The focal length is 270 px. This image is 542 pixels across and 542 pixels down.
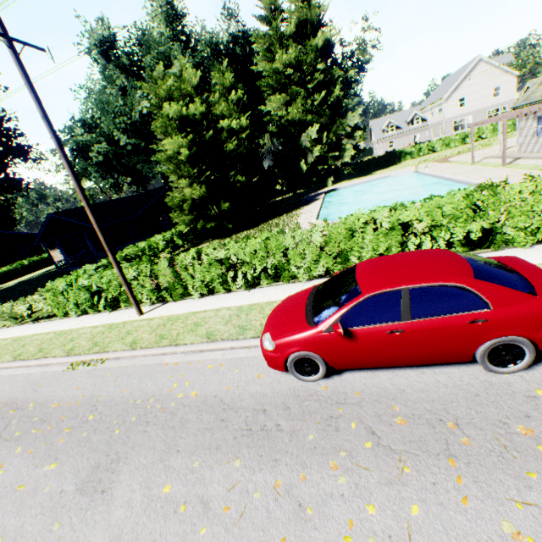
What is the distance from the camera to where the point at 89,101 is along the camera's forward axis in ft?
114

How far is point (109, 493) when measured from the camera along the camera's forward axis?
13.2 ft

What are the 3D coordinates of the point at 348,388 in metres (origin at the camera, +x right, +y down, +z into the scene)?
(1.33, 2.02, 4.66)

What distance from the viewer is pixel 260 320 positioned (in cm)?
747

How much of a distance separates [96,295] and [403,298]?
44.8 feet

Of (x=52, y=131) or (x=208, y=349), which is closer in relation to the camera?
(x=208, y=349)

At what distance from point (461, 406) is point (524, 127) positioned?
26664 mm

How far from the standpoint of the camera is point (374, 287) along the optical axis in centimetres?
439

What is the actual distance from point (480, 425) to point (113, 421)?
631 cm

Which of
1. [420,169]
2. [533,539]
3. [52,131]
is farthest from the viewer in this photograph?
[420,169]

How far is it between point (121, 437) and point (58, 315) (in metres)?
12.1

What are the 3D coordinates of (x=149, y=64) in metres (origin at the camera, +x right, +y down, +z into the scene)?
(-14.30, -24.27, 31.89)

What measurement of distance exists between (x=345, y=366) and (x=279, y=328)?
133cm

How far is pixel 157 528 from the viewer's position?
3414 millimetres

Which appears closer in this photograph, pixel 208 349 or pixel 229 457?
pixel 229 457

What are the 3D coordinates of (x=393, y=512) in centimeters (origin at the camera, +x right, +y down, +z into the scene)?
(133, 262, 294)

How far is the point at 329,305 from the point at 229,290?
241 inches

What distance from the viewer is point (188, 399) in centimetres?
548

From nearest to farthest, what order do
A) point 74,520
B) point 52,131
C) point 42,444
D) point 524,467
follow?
point 524,467 → point 74,520 → point 42,444 → point 52,131

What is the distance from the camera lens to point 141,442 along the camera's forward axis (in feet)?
15.6

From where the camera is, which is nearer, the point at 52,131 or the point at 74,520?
the point at 74,520

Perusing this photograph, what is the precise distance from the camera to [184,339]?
7656 millimetres

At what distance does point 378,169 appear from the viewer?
42.0 metres
